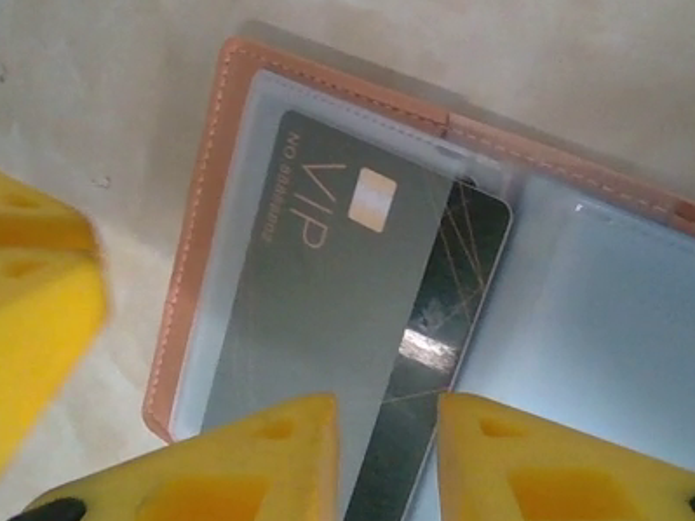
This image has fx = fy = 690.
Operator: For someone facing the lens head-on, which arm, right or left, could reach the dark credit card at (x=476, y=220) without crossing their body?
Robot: left
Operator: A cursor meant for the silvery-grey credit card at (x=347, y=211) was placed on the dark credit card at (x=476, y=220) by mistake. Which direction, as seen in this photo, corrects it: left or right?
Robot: left
